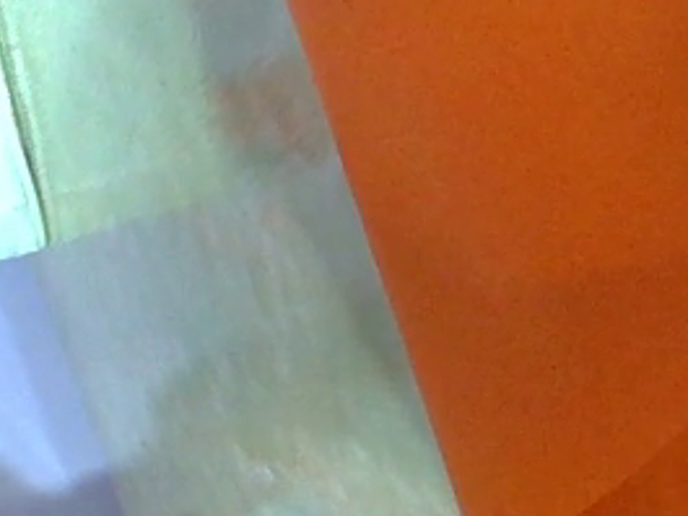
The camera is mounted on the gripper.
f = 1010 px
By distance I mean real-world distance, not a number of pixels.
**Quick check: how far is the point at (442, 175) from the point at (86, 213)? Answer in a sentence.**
Taking depth into account, the point at (442, 175) and the point at (86, 213) are 29.2 cm apart.

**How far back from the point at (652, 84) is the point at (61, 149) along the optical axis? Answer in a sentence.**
The point at (61, 149) is more remote from the camera than the point at (652, 84) by 31.9 cm.

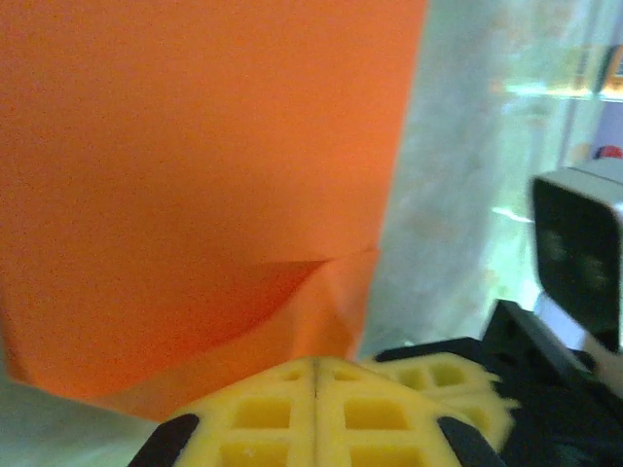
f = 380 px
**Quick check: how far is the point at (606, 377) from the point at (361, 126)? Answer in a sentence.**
Taking depth into account, the point at (606, 377) and the point at (361, 126) are 10.9 cm apart.

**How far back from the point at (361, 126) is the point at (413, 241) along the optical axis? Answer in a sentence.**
The point at (413, 241) is more remote from the camera than the point at (361, 126) by 4.9 cm.

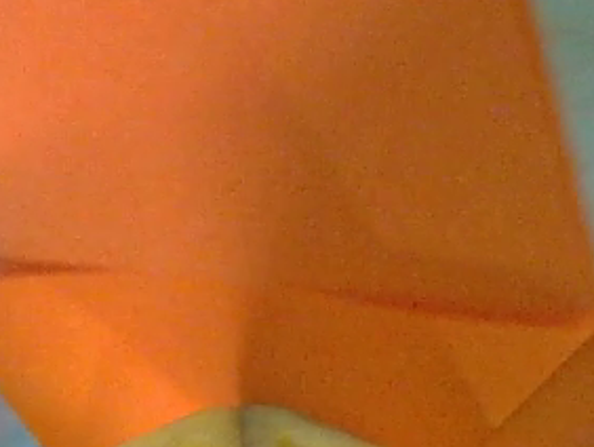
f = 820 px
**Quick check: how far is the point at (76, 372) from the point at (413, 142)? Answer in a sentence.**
Taking depth into account, the point at (76, 372) and the point at (413, 142) are 7.3 cm apart.

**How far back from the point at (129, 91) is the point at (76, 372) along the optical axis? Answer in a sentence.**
The point at (76, 372) is more remote from the camera than the point at (129, 91) by 3.3 cm.

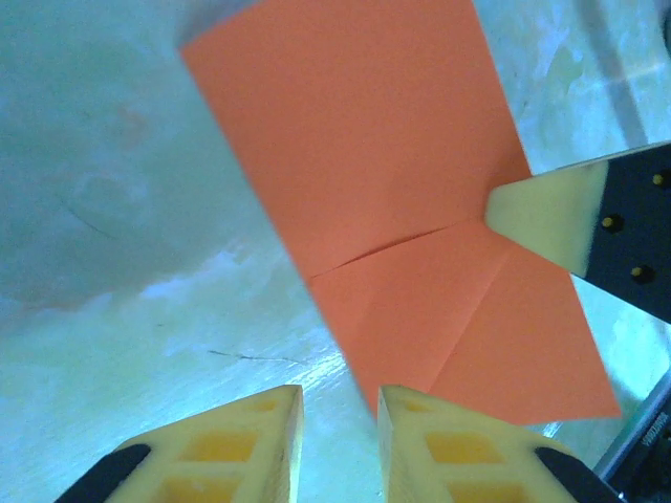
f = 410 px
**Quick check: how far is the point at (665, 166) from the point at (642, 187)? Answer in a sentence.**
Taking depth into account, the point at (665, 166) and the point at (642, 187) are 0.8 cm apart.

